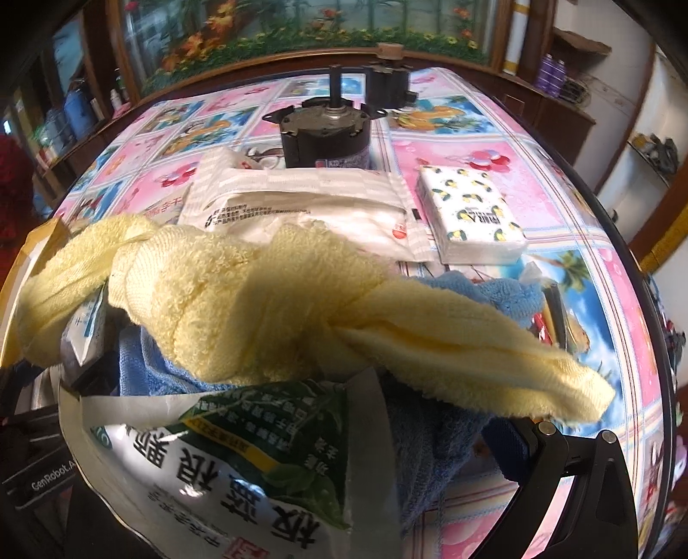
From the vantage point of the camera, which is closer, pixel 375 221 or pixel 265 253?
pixel 265 253

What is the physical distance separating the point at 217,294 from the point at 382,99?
0.329m

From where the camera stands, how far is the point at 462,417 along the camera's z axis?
0.072 metres

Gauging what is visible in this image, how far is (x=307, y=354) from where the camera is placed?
0.256ft

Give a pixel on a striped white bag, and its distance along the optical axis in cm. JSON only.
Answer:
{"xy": [310, 202], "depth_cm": 11.5}

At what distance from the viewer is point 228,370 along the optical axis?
0.070 meters

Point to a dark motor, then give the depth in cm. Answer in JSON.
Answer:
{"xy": [327, 133], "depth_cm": 12.7}

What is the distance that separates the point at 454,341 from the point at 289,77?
0.587 m

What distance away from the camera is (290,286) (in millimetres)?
74

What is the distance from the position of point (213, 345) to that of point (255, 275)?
0.078ft

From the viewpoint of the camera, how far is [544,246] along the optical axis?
147 millimetres

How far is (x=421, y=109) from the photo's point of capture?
27.5 centimetres

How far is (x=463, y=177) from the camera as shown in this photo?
154 mm

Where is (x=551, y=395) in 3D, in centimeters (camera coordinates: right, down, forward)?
(6.2, 3.1, 6.0)

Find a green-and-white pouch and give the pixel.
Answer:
[241,465]

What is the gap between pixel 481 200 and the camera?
0.142 m

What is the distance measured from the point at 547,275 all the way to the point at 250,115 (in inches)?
14.88

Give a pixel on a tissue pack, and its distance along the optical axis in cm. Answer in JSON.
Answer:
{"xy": [471, 215], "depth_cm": 13.4}

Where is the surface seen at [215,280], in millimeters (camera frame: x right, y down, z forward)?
(-39, -5, 70)

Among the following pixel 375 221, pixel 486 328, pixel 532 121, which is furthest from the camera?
pixel 532 121
